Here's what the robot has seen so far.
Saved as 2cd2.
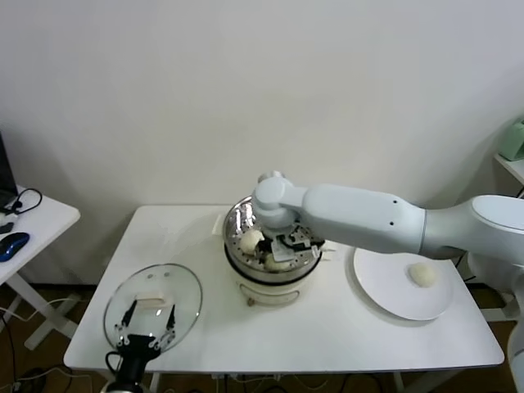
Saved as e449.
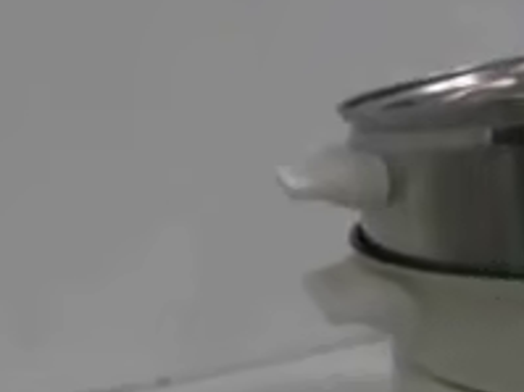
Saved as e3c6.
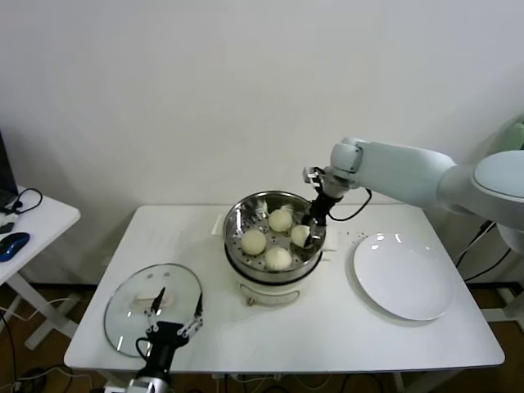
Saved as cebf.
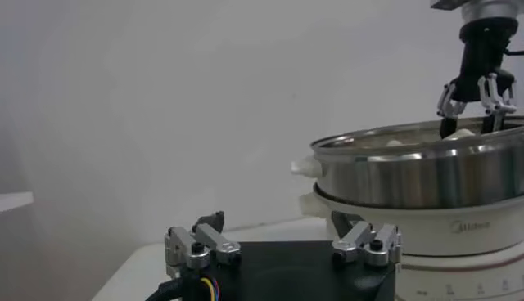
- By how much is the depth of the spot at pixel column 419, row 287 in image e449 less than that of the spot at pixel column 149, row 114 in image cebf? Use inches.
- 10.5 in
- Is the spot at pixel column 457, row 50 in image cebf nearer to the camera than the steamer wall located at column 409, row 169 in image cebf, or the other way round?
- the steamer wall located at column 409, row 169 in image cebf
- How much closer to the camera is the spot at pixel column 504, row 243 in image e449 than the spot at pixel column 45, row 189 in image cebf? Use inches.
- 12.1 in
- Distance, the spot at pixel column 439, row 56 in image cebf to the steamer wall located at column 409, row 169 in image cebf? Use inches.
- approx. 22.9 in
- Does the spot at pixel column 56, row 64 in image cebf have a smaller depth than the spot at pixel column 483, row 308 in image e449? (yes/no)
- no
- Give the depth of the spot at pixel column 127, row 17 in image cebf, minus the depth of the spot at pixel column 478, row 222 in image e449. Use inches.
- 10.5 in
